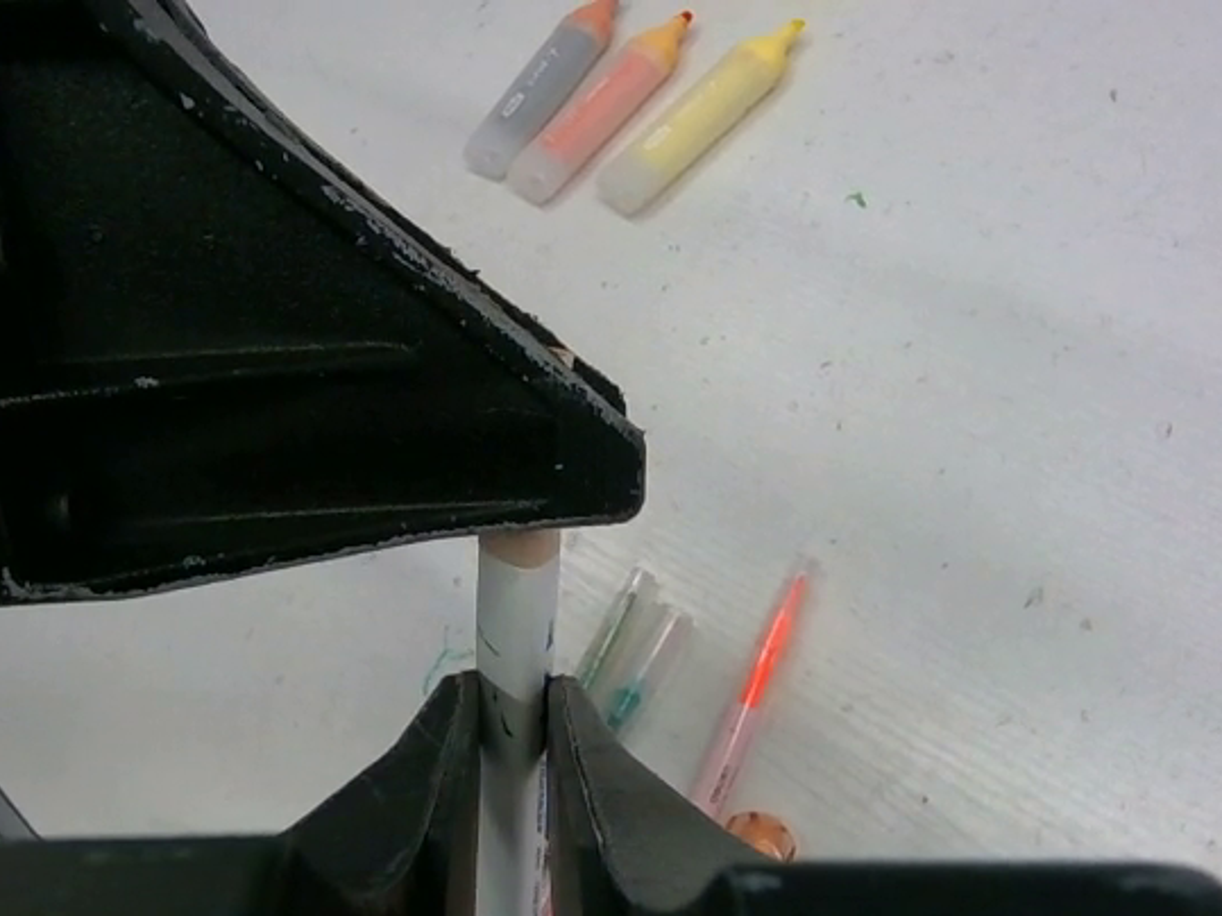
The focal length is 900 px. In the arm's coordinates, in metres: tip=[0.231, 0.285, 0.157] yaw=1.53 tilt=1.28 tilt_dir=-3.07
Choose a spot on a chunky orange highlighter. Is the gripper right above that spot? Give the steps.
Chunky orange highlighter: at (640, 69)
Going straight down, the gripper lands at: (510, 665)
Gap right in the image: about 0.007 m
Gap up in the image: about 0.283 m
Image right, in the arm's axes = (cos(yaw), sin(yaw)) = (cos(1.53), sin(1.53)) = (0.041, 0.999)
Image up, in the arm's axes = (-sin(yaw), cos(yaw)) = (-0.999, 0.041)
Move = gap right * image right + gap up * image up = 0.007 * (0.041, 0.999) + 0.283 * (-0.999, 0.041) = (-0.282, 0.019) m
Goal = tip + move = (0.231, 0.285) + (-0.282, 0.019) = (-0.051, 0.304) m
Distance to move = sqrt((-0.282)^2 + 0.019^2) = 0.283 m
Lined up (within 0.02 m)? 0.283 >= 0.02, so no
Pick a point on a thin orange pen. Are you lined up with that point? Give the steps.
Thin orange pen: at (740, 719)
Going straight down, the gripper lands at: (510, 665)
Gap right in the image: about 0.023 m
Gap up in the image: about 0.017 m (measured parallel to the ground, though from here the point appears below the landing spot)
Image right, in the arm's axes = (cos(yaw), sin(yaw)) = (cos(1.53), sin(1.53)) = (0.041, 0.999)
Image up, in the arm's axes = (-sin(yaw), cos(yaw)) = (-0.999, 0.041)
Move = gap right * image right + gap up * image up = 0.023 * (0.041, 0.999) + 0.017 * (-0.999, 0.041) = (-0.016, 0.024) m
Goal = tip + move = (0.231, 0.285) + (-0.016, 0.024) = (0.215, 0.309) m
Distance to move = sqrt((-0.016)^2 + 0.024^2) = 0.029 m
Lined up (within 0.02 m)? 0.029 >= 0.02, so no
